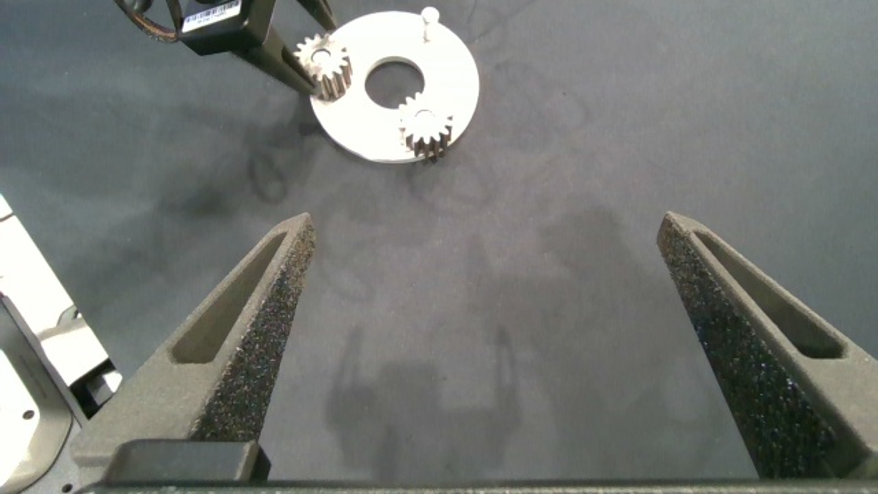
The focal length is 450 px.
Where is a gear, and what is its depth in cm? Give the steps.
Position in the image: (321, 55)
Edges: (310, 76), (348, 52)
Span in pixels = √((348 - 310)² + (76 - 52)²) = 45 px
Physical span ≈ 3.3 cm
Depth = focal length · physical span / span in pixels = 450 · 3.3 / 45 = 33.0 cm
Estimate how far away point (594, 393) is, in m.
0.319
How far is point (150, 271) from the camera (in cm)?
32.4
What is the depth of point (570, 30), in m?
0.391
